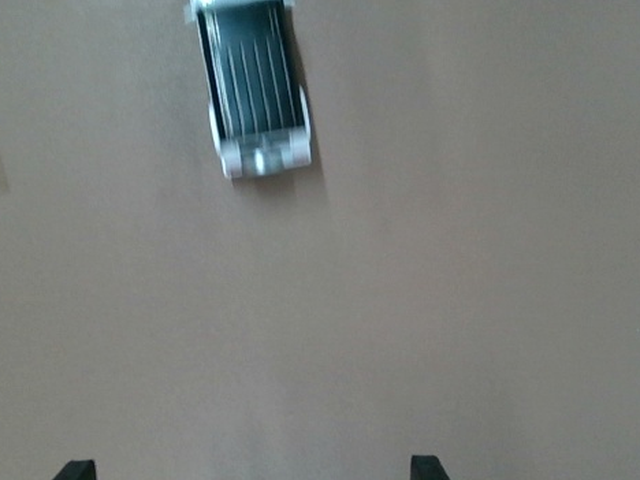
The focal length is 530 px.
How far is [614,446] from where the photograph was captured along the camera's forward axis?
321 millimetres

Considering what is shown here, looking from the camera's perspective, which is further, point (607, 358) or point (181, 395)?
point (607, 358)

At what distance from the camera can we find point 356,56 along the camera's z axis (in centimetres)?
31.4

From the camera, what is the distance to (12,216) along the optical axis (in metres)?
0.295

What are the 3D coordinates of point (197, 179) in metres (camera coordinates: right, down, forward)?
(-0.071, -0.034, 0.305)

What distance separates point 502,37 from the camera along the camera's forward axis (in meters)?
0.321

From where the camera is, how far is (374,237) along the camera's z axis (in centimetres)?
31.2

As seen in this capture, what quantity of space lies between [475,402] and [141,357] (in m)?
0.198

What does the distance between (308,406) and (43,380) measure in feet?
0.510

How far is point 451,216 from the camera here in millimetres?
317

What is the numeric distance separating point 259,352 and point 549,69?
0.780ft

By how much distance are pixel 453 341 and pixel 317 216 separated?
0.108 meters

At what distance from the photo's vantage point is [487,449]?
1.031ft

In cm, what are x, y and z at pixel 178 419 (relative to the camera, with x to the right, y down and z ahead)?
(-8.3, 10.5, 30.0)

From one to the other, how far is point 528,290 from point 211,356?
0.191 meters

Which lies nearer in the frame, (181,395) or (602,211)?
(181,395)

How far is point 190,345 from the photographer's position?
30.2 cm

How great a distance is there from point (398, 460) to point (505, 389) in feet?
0.250

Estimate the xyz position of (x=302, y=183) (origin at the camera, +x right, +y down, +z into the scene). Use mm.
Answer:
(-10, -32, 309)

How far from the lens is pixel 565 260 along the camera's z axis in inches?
12.65
